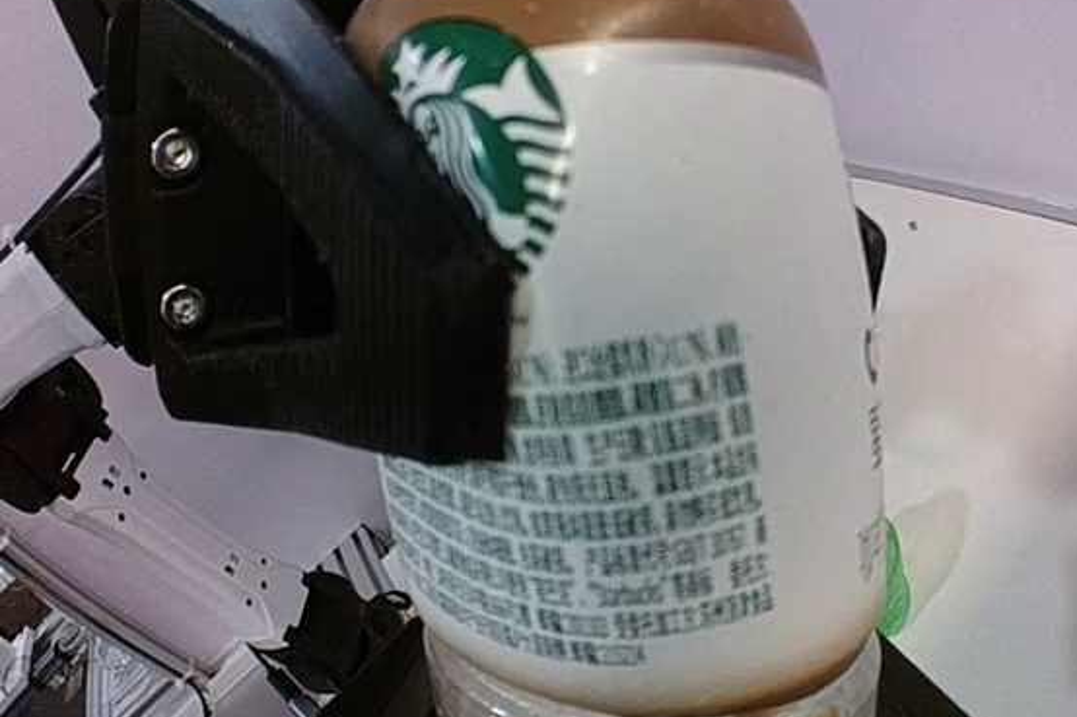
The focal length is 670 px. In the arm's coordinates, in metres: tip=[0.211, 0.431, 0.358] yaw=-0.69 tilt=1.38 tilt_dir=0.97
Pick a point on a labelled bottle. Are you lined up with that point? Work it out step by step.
Labelled bottle: pixel (671, 550)
Where the gripper would land if lowered straight down: (632, 652)
Offset right in the picture ≈ 0.026 m
Offset up in the picture ≈ -0.016 m, after correcting for the viewing angle (in raw pixels, the point is above the landing spot)
Picture right, in the arm's axes = (cos(yaw), sin(yaw)) = (cos(-0.69), sin(-0.69)) = (0.771, -0.637)
Picture up, in the arm's axes = (-sin(yaw), cos(yaw)) = (0.637, 0.771)
Move = offset right · picture right + offset up · picture up = 0.026 · (0.771, -0.637) + (-0.016) · (0.637, 0.771) = (0.010, -0.029) m
New position = tip + move = (0.211, 0.431) + (0.010, -0.029) = (0.221, 0.402) m
Length of the move = √(0.010² + (-0.029)²) = 0.031 m
Lined up (within 0.02 m)? 0.031 ≥ 0.02, so no
